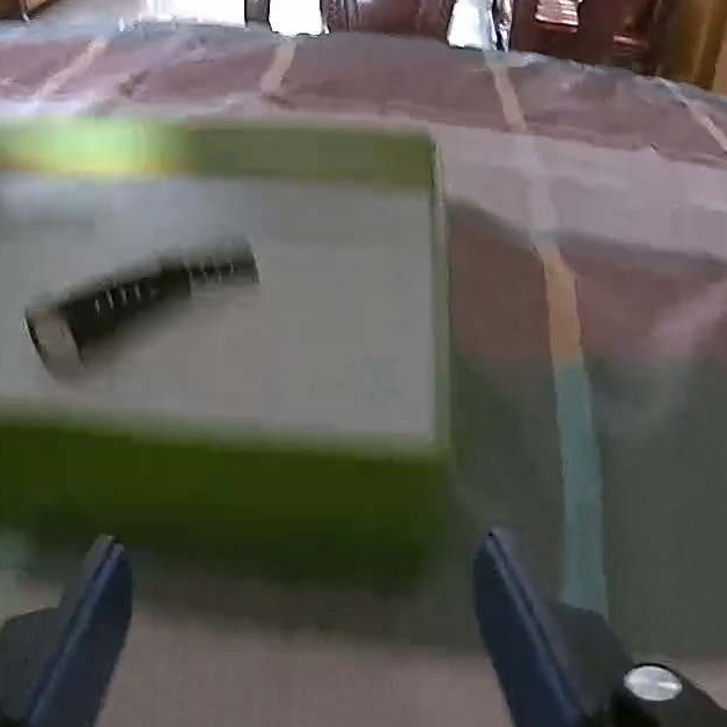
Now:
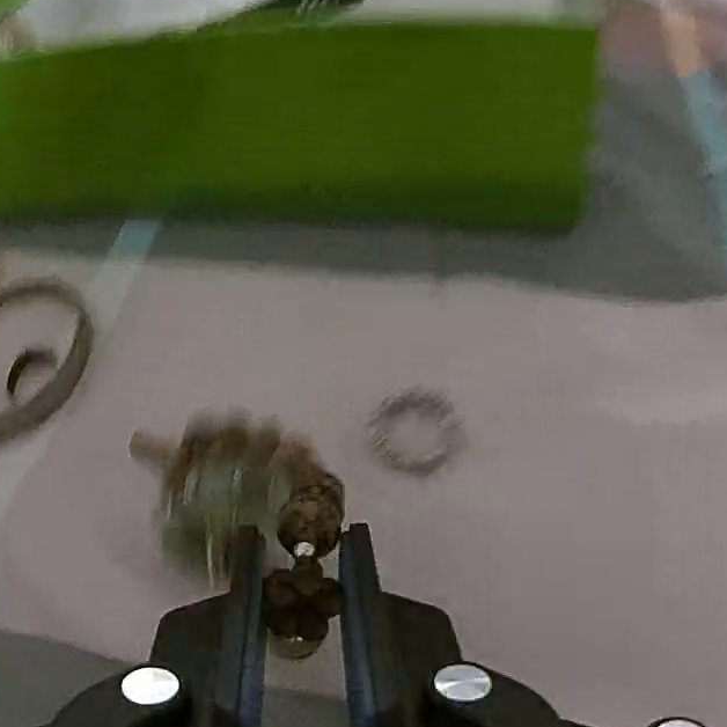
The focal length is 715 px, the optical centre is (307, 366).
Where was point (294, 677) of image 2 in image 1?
out of view
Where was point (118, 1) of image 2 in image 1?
[9, 222]
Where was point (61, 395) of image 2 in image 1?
out of view
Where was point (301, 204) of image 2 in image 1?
[163, 548]
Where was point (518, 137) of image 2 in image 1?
[367, 525]
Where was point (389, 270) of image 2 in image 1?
[241, 624]
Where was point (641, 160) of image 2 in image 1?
[499, 488]
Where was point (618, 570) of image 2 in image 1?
out of view
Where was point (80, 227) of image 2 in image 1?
out of view
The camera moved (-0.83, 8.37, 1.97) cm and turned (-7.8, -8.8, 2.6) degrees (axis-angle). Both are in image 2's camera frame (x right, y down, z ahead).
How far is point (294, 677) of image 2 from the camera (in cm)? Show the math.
Same point in image 1: out of view, so can't triangulate
Depth by eye ~ 14.0 cm
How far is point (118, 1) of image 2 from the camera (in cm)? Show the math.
Same point in image 1: (9, 222)
Lens distortion: too large to triangulate
Depth by eye ~ 37.2 cm
